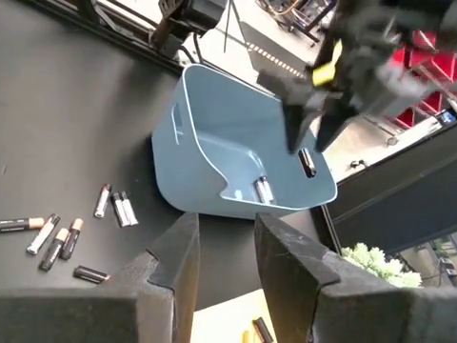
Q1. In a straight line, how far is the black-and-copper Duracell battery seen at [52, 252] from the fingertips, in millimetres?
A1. Close to 248 millimetres.

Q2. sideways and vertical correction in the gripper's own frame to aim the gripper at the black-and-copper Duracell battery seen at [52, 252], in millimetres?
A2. Move the gripper 149 millimetres to the left and 121 millimetres down.

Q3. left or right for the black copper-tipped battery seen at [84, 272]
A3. The answer is left.

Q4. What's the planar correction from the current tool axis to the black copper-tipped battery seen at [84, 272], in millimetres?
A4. The alignment correction needed for the black copper-tipped battery seen at [84, 272] in the gripper frame is 122 millimetres to the left and 146 millimetres down.

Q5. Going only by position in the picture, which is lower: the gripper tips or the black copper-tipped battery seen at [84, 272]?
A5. In the picture, the black copper-tipped battery seen at [84, 272] appears lower than the gripper tips.

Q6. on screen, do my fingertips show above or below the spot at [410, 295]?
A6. In the picture, the fingertips are above the spot at [410, 295].

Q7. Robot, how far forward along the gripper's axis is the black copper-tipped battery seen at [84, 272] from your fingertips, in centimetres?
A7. 15.8 centimetres.

